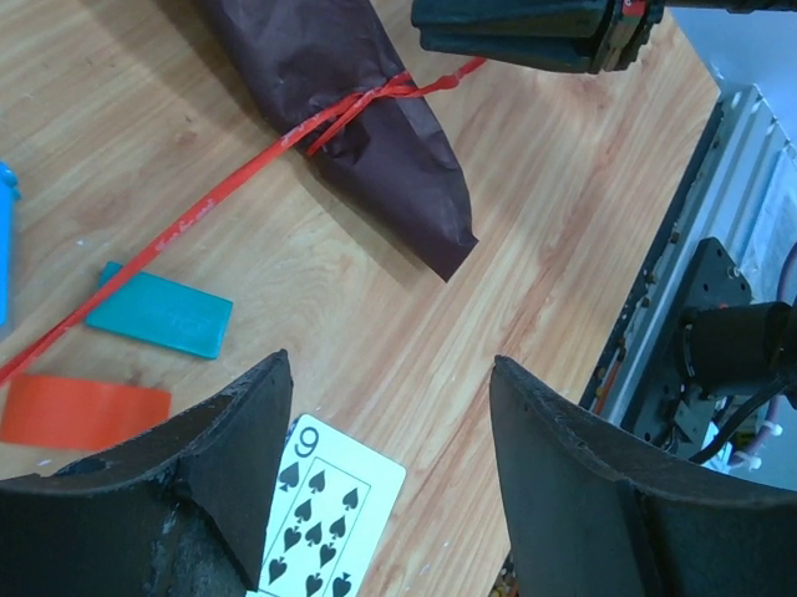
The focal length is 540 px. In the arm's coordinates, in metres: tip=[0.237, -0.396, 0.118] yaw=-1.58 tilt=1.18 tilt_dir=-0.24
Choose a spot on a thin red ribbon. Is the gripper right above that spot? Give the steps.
Thin red ribbon: at (399, 87)
Where the gripper would land: (276, 389)
Offset right in the picture ≈ 0.039 m
Offset up in the picture ≈ 0.140 m
Picture right, in the arm's axes = (cos(yaw), sin(yaw)) = (cos(-1.58), sin(-1.58)) = (-0.009, -1.000)
Picture up, in the arm's axes = (-sin(yaw), cos(yaw)) = (1.000, -0.009)
Move = offset right × picture right + offset up × picture up = 0.039 × (-0.009, -1.000) + 0.140 × (1.000, -0.009) = (0.140, -0.040) m
Target = tip + move = (0.237, -0.396) + (0.140, -0.040) = (0.377, -0.436) m
Distance to move = √(0.140² + (-0.040)²) = 0.146 m
Lined up (within 0.02 m)? 0.146 ≥ 0.02, so no
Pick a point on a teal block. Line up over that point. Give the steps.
Teal block: at (163, 314)
Where the gripper would land: (276, 389)
Offset right in the picture ≈ -0.050 m
Offset up in the picture ≈ 0.026 m
Picture right, in the arm's axes = (cos(yaw), sin(yaw)) = (cos(-1.58), sin(-1.58)) = (-0.009, -1.000)
Picture up, in the arm's axes = (-sin(yaw), cos(yaw)) = (1.000, -0.009)
Move = offset right × picture right + offset up × picture up = -0.050 × (-0.009, -1.000) + 0.026 × (1.000, -0.009) = (0.026, 0.050) m
Target = tip + move = (0.237, -0.396) + (0.026, 0.050) = (0.263, -0.346) m
Distance to move = √(0.026² + 0.050²) = 0.056 m
Lined up already (within 0.02 m)? 0.056 ≥ 0.02, so no
